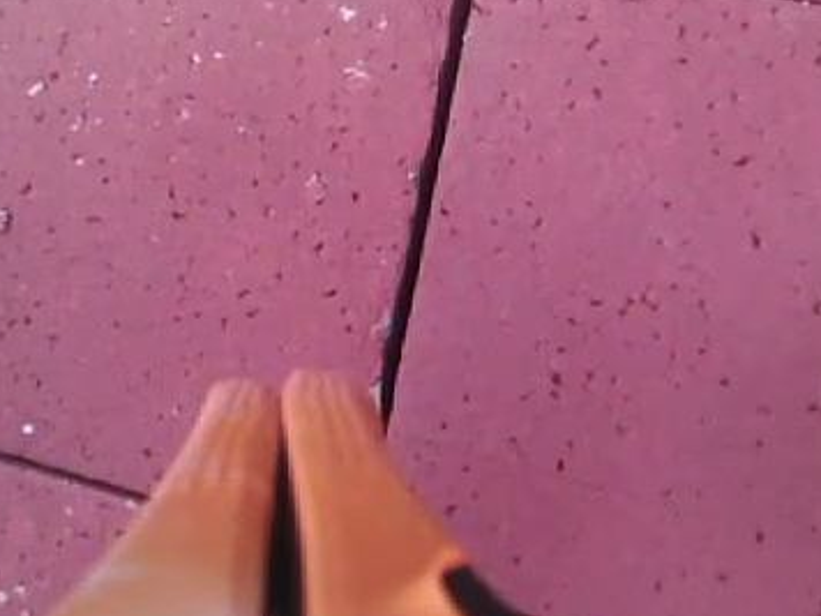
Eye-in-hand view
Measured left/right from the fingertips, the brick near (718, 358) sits seventy-eight millimetres to the right.
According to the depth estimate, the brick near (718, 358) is two hundred five millimetres from the camera.
